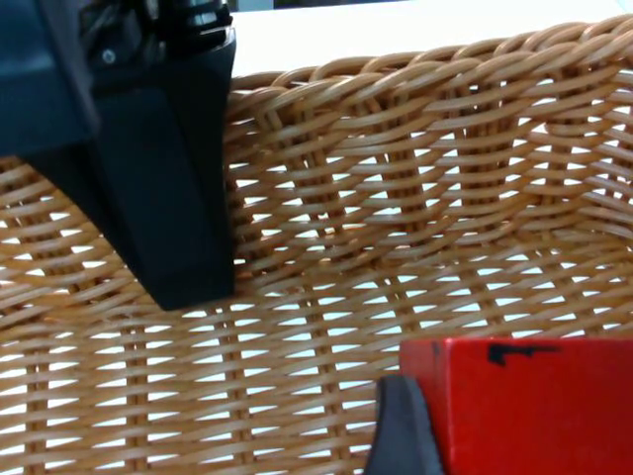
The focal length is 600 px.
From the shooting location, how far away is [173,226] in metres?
0.15

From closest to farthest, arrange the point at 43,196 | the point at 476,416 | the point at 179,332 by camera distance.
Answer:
the point at 476,416
the point at 43,196
the point at 179,332

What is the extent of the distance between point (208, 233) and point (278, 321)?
43 millimetres

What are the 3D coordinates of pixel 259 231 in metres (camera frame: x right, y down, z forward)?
(-0.017, -0.007, 0.180)

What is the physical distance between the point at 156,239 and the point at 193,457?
6.0 cm

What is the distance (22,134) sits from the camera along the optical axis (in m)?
0.08

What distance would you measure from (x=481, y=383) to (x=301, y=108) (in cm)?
9.5

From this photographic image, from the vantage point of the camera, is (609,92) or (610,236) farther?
(610,236)

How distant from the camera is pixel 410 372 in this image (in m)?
0.12

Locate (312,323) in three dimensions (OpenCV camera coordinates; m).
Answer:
(-0.001, 0.021, 0.183)

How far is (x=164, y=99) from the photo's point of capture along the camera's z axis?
0.411ft

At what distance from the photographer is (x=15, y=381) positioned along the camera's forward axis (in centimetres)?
17.2

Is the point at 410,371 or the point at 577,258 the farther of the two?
the point at 577,258

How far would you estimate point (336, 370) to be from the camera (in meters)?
0.17

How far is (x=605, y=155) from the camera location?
0.18 m

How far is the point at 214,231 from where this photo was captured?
154mm

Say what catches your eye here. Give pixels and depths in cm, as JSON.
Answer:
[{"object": "boxy red block", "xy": [534, 406], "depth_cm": 8.8}]

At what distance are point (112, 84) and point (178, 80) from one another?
0.043 feet
